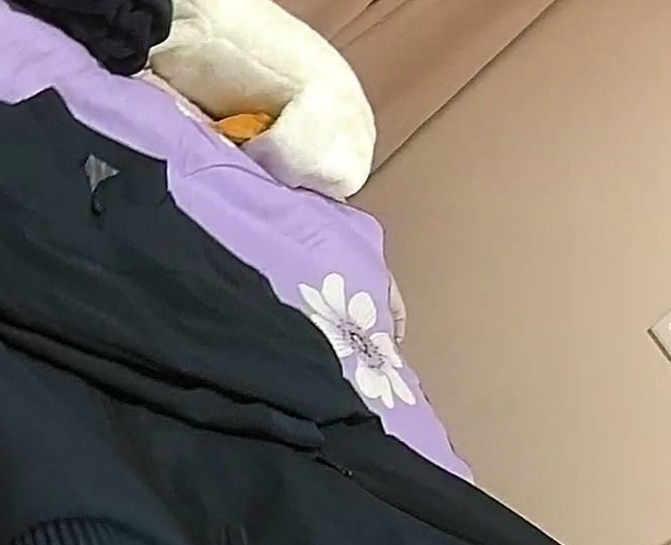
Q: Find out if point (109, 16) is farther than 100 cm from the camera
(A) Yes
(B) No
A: (B) No
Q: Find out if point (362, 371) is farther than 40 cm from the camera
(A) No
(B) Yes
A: (B) Yes
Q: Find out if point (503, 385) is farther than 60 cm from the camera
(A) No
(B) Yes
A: (B) Yes
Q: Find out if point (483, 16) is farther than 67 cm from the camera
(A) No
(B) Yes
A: (B) Yes
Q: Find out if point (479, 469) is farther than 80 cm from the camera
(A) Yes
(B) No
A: (A) Yes
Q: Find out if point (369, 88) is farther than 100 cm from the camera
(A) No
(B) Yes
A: (B) Yes
